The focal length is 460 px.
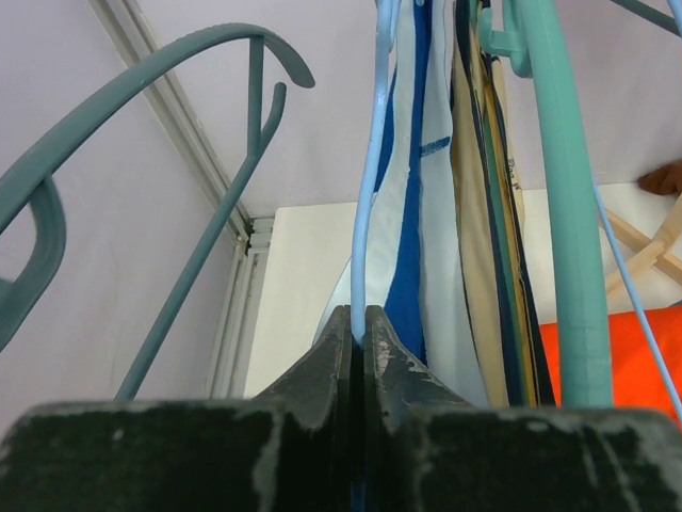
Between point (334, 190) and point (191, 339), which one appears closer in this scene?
point (191, 339)

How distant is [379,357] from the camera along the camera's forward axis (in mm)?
98

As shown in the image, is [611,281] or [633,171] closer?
[611,281]

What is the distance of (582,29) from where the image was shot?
0.497m

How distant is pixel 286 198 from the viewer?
754 millimetres

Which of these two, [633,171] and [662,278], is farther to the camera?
[633,171]

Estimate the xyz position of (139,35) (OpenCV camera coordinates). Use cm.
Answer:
(-22.0, -24.0, 51.2)

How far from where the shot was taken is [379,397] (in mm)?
78

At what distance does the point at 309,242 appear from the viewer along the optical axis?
715 millimetres

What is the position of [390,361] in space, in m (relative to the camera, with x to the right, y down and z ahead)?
(0.010, 0.022, 0.096)

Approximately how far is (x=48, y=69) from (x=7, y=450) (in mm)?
484

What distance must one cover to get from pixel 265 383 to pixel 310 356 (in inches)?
20.55

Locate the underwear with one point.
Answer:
(418, 213)

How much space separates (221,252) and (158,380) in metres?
0.238

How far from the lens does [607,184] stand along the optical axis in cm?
67.5

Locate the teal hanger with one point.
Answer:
(568,213)

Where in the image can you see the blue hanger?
[363, 211]

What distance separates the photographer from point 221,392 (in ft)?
2.049

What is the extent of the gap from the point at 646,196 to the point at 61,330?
2.456 ft

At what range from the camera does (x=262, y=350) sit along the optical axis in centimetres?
62.2
